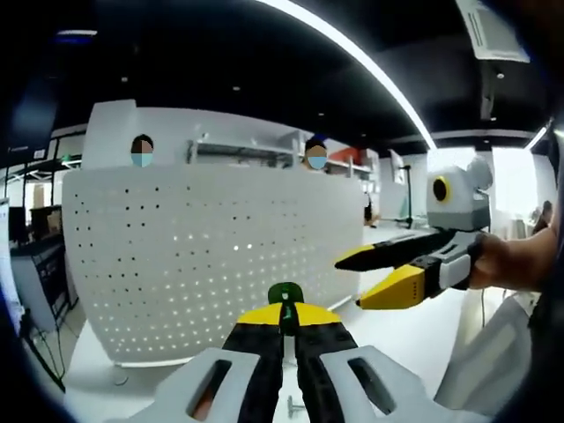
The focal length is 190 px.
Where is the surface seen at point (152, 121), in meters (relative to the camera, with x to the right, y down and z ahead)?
(-1.913, -1.372, 1.945)

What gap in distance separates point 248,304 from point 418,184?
216.17 inches

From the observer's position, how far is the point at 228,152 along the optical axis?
247.7cm

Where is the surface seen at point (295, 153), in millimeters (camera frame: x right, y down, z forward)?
(155, -928, 2686)

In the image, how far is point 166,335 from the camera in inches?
9.22

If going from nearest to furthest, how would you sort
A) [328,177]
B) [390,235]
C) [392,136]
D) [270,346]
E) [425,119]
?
[270,346]
[328,177]
[390,235]
[425,119]
[392,136]

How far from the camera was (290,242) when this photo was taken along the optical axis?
380 mm

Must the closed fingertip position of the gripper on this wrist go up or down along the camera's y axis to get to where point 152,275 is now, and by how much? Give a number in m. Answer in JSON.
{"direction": "down", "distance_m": 0.043}

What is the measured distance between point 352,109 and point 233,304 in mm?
3562

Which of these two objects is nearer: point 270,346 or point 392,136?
point 270,346

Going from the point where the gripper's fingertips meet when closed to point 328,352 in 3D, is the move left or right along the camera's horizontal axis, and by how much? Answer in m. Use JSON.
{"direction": "right", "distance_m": 0.019}

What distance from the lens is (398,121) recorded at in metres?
3.18

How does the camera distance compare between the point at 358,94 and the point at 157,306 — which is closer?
the point at 157,306

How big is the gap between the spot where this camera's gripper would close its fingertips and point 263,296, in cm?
25.4

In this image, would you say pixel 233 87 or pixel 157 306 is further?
pixel 233 87

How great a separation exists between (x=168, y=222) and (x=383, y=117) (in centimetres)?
415.3

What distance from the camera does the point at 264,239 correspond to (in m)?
0.34

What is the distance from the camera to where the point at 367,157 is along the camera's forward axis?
4610mm

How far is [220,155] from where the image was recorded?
258.3cm

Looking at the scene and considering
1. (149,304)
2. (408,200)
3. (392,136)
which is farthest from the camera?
(392,136)

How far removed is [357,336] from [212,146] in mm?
2422

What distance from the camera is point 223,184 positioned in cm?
29.3

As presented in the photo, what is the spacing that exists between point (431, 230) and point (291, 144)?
3.00 metres

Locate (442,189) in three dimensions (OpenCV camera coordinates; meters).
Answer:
(0.157, -0.026, 0.136)

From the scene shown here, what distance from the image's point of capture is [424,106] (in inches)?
96.40

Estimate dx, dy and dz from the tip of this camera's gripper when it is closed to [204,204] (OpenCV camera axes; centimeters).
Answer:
(-12.6, -6.8, 15.2)

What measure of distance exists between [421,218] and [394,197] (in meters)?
1.83
